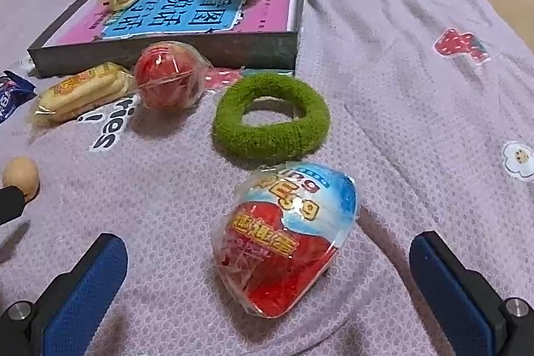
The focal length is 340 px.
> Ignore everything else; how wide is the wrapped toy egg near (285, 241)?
Roughly 46 millimeters.
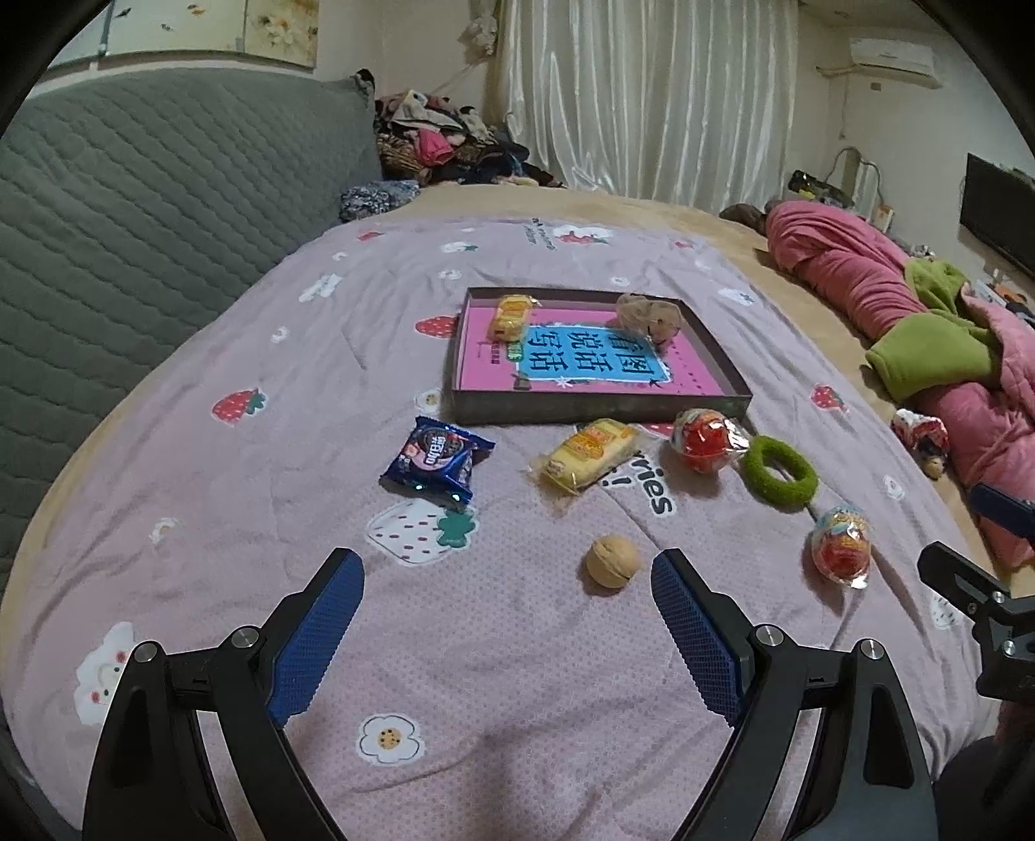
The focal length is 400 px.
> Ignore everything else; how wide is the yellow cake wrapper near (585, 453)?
Roughly 40 millimeters.
